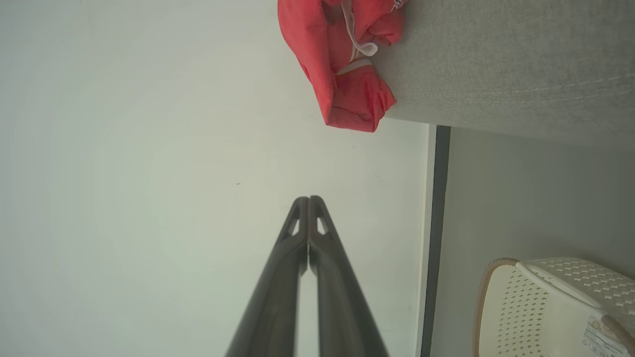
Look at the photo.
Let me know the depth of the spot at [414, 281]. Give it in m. About 0.805 m from the camera.
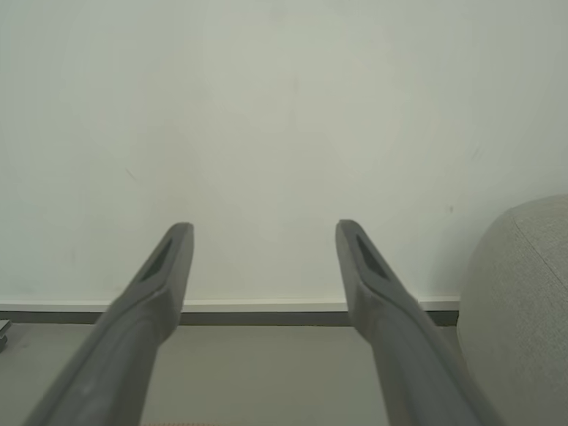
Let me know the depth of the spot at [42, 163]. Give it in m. About 0.644 m from the camera.
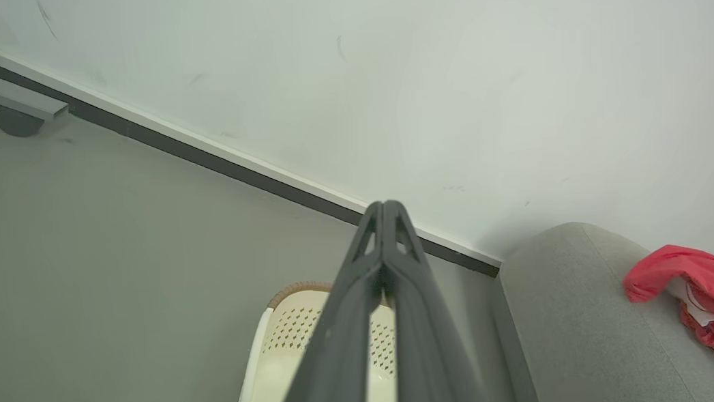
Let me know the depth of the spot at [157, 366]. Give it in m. About 0.437 m from the camera.
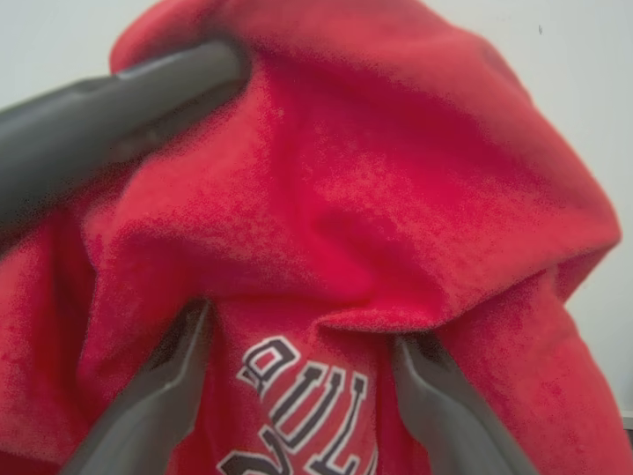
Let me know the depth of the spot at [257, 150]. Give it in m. About 0.093 m from the camera.
